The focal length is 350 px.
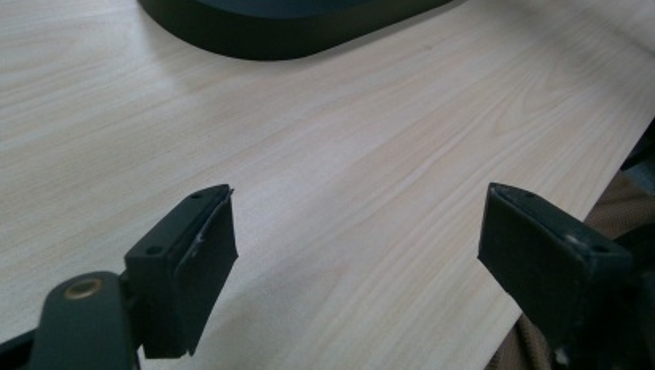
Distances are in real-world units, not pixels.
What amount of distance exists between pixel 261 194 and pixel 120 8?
146 millimetres

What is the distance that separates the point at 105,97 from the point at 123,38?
44 millimetres

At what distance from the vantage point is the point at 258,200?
6.33 inches

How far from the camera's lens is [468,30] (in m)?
0.277

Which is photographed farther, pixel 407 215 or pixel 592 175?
pixel 592 175

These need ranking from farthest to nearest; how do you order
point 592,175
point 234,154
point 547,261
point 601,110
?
point 601,110 → point 592,175 → point 234,154 → point 547,261

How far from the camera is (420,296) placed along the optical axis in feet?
0.514

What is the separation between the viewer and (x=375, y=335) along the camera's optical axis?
0.143 metres

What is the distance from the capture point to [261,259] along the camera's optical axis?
14.8 cm

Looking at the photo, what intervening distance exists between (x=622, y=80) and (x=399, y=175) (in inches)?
10.06

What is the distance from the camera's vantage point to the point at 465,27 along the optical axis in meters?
0.278

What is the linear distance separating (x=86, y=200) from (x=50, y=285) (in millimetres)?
35

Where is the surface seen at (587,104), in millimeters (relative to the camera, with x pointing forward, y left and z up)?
(265, -200, 63)

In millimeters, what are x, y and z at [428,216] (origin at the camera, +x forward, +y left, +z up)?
(178, -52, -16)

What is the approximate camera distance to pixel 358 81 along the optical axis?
8.52 inches

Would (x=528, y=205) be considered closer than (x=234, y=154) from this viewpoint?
Yes

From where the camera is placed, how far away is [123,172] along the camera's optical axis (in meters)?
0.152

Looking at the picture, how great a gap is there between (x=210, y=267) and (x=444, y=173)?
150mm

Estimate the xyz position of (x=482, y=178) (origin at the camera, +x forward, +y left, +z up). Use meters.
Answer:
(0.201, -0.090, 0.004)

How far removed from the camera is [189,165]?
161 millimetres

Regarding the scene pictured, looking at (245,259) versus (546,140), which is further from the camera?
(546,140)

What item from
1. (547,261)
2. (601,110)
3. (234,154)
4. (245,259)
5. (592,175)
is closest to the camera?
(547,261)
